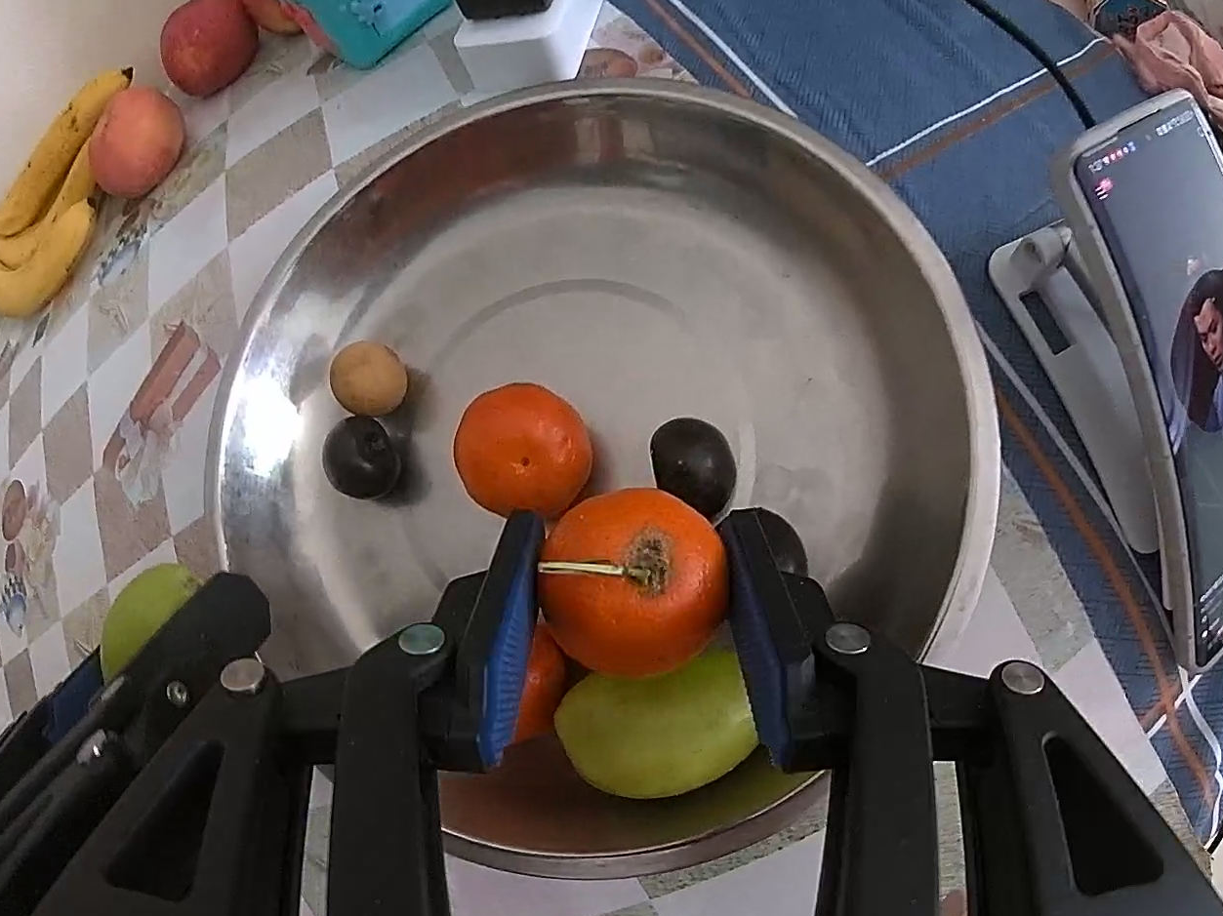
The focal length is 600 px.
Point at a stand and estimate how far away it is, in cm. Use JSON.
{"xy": [1097, 400], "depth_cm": 14.5}
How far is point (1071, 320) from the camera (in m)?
0.156
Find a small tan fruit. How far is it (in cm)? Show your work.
Pixel: (368, 378)
Edge pixels: (369, 340), (369, 416)
Apparent size = 416 - 340 = 76 px
Physical size ≈ 2.4 cm
Distance from the camera = focal length × physical size / apparent size = 600 × 2.4 / 76 = 18.9 cm
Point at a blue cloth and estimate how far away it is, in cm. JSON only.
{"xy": [825, 26], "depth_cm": 22.0}
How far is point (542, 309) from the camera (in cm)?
19.5
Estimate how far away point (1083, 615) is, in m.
0.128
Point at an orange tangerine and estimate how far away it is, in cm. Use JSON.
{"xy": [634, 582], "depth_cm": 9.8}
